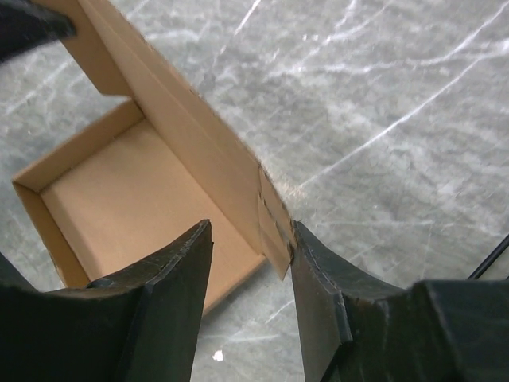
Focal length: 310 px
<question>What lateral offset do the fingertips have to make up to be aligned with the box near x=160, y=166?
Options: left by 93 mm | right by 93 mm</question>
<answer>left by 93 mm</answer>
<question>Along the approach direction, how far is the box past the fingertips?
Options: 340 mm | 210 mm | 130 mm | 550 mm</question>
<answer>130 mm</answer>
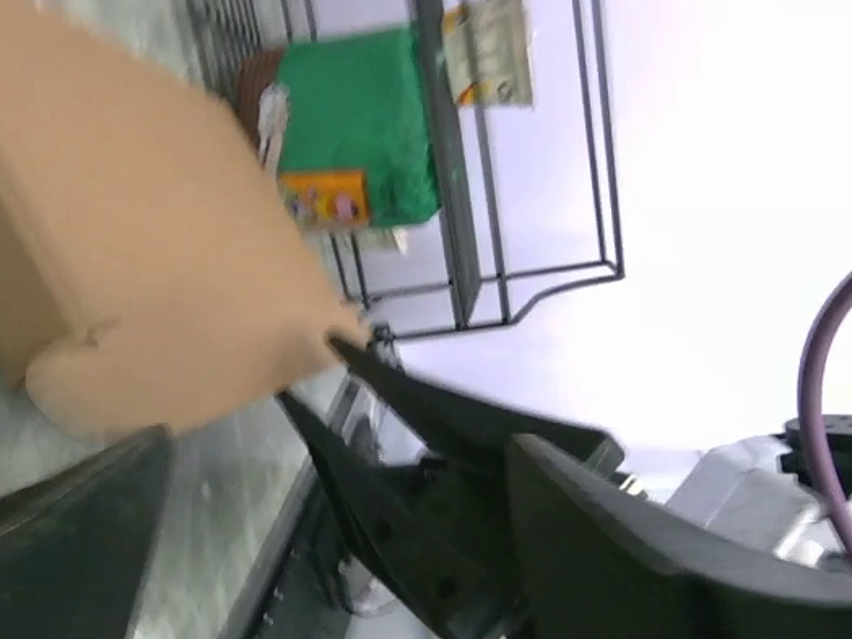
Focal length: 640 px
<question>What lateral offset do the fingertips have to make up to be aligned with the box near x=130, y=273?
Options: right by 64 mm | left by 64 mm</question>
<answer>left by 64 mm</answer>
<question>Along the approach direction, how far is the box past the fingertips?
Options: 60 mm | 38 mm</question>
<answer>60 mm</answer>
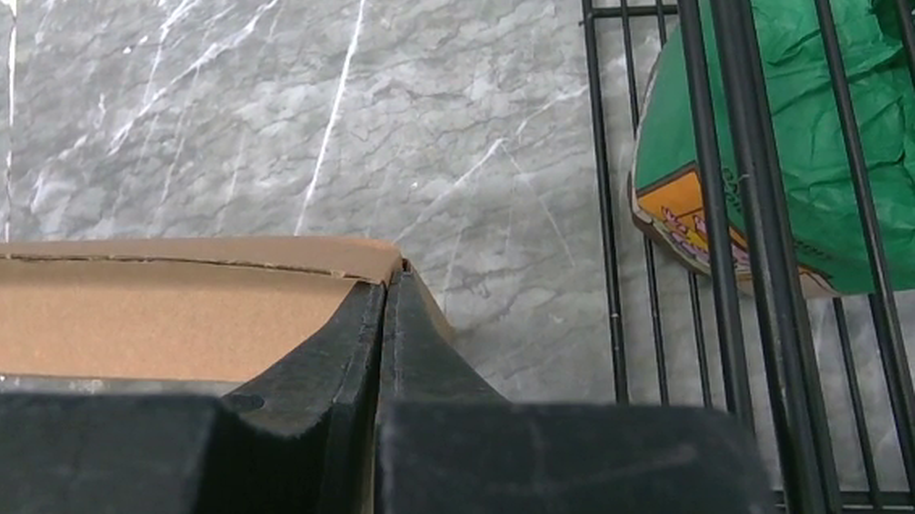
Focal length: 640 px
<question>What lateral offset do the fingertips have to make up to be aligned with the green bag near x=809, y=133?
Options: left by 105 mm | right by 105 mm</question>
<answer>right by 105 mm</answer>
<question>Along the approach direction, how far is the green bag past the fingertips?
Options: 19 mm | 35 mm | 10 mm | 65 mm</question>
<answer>35 mm</answer>
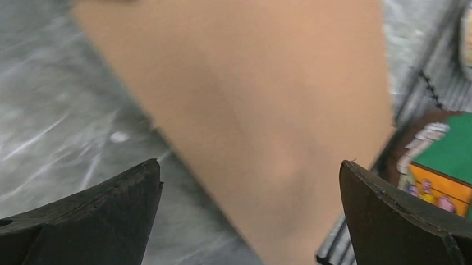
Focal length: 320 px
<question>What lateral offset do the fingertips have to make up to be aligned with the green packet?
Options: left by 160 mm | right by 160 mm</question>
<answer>right by 160 mm</answer>
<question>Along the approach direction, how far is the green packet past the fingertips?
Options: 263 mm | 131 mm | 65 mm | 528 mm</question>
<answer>65 mm</answer>
